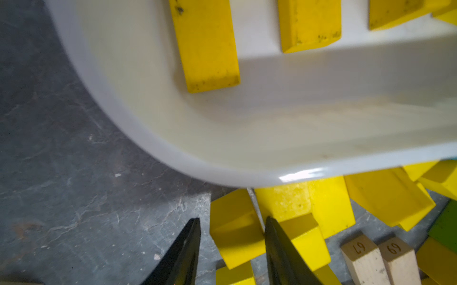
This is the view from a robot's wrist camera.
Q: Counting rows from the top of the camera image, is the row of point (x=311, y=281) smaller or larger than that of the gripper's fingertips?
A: The row number is larger for point (x=311, y=281).
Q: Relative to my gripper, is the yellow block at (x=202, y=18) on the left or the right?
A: Should be left.
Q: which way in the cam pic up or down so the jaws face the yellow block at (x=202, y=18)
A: Should be up.
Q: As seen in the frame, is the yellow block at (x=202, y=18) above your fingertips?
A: Yes.
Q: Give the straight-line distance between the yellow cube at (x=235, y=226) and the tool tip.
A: About 0.003 m from the yellow cube at (x=235, y=226).
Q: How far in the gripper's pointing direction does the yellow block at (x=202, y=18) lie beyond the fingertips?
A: Estimated 0.033 m.
